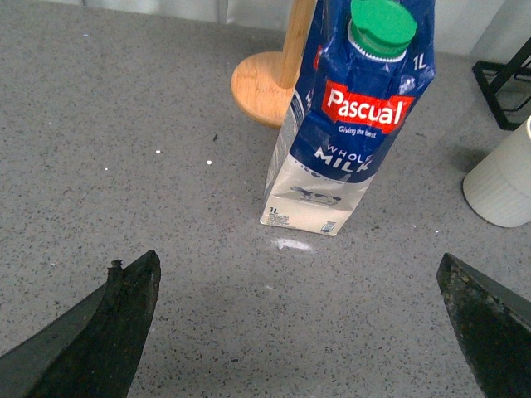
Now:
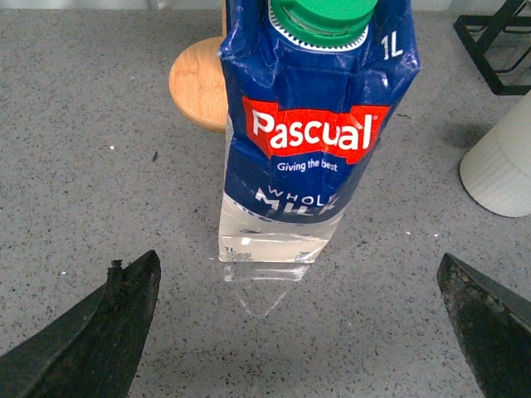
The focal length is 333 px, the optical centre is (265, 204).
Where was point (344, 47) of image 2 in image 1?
[391, 59]
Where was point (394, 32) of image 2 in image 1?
[422, 54]
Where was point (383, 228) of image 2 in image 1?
[394, 219]
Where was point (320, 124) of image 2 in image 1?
[368, 106]
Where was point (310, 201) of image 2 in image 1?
[354, 157]
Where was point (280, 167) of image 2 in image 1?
[340, 129]
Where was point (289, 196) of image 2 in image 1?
[341, 152]
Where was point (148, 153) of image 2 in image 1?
[210, 134]
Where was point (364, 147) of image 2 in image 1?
[395, 122]
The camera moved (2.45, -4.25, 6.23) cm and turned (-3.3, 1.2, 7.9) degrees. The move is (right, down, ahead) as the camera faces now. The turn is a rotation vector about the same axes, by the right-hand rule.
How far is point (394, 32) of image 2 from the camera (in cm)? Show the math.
In image 1: (422, 54)
Lens distortion: small
Without the rotation = (422, 54) rotated by (3.3, -1.2, -7.9) degrees = (394, 11)
Disparity in y = 11 - 32 = -21 px
Pixels from centre = 11 - 204 = -193 px
Depth = (focal length * move down - pixels from centre * move ahead) / disparity = (333 * (-4.25) - (-193) * 6.23) / (-21) = (-1415.25 - (-1202.39)) / (-21) = -212.86 / (-21) = 10.1 cm
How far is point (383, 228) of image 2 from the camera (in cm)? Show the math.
In image 1: (394, 219)
Lens distortion: small
Without the rotation = (394, 219) rotated by (3.3, -1.2, -7.9) degrees = (386, 183)
Disparity in y = 183 - 228 = -45 px
Pixels from centre = 183 - 204 = -21 px
Depth = (focal length * move down - pixels from centre * move ahead) / disparity = (333 * (-4.25) - (-21) * 6.23) / (-45) = (-1415.25 - (-130.83)) / (-45) = -1284.42 / (-45) = 28.5 cm
